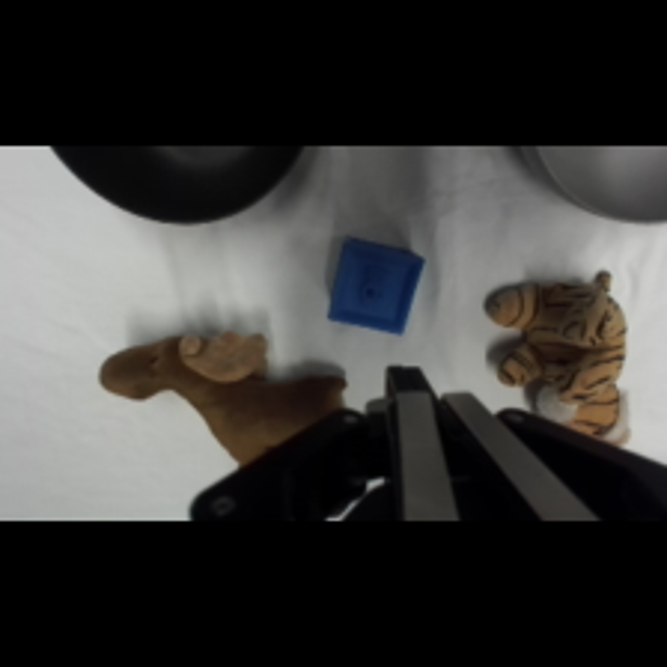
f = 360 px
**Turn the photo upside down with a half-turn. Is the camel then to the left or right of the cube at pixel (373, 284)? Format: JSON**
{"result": "right"}

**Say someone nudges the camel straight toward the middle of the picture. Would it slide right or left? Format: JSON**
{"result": "right"}

